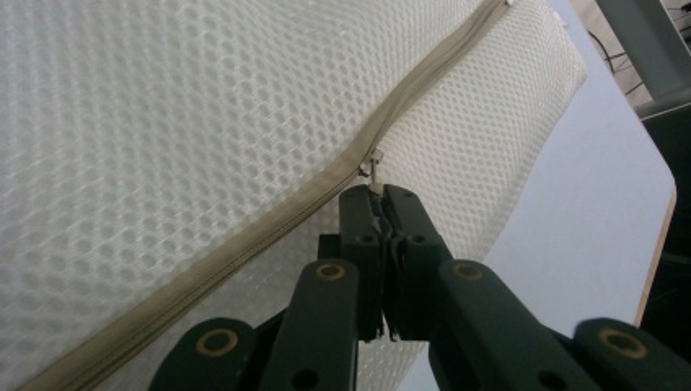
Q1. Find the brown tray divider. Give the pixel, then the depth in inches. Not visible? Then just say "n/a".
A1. n/a

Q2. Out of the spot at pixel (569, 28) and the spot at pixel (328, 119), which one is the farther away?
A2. spot at pixel (569, 28)

